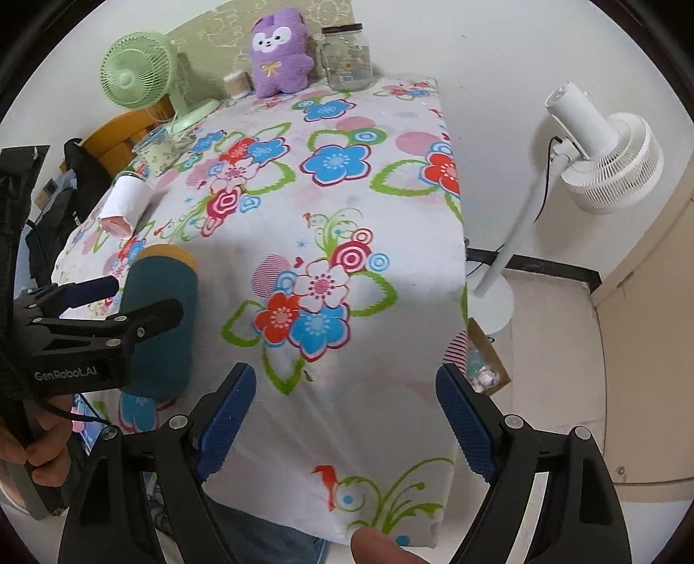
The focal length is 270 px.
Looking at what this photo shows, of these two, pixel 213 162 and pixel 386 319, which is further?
pixel 213 162

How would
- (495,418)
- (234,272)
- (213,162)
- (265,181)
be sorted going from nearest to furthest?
(495,418) → (234,272) → (265,181) → (213,162)

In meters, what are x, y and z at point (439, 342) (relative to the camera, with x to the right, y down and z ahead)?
(0.059, 0.030, 0.160)

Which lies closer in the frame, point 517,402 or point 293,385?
point 293,385

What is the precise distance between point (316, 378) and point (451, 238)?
0.146m

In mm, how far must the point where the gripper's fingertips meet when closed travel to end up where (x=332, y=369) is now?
35

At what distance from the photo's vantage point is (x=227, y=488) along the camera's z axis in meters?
0.128

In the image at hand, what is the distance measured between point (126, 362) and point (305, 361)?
0.109 meters

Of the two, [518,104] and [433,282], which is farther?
[518,104]

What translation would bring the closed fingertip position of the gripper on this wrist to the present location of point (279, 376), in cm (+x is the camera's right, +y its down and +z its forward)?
(-4.4, 1.5, 3.4)

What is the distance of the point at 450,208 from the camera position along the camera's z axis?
21.3 cm

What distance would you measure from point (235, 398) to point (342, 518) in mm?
102

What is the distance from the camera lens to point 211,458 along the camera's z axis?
6.5cm

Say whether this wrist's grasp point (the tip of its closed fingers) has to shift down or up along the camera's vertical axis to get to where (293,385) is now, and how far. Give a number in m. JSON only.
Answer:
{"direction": "down", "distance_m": 0.020}

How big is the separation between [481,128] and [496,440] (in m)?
0.698

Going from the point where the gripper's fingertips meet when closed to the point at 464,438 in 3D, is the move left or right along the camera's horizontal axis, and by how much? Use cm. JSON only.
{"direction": "right", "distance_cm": 4.2}

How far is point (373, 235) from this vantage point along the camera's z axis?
20.8 centimetres

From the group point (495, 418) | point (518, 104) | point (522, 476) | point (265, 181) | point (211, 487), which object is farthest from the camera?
point (518, 104)

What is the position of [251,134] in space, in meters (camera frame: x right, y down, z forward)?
(-0.147, -0.253, 0.346)

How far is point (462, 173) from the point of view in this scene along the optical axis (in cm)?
64.0

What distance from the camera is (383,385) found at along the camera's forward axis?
152mm

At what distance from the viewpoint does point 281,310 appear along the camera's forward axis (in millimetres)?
186

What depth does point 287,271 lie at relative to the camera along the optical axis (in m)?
0.200

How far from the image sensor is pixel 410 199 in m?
0.223

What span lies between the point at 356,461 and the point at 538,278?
1.181m

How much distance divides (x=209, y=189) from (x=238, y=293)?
0.580 feet

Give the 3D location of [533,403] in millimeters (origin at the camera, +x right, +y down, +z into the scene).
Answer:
(677, 387, 730)
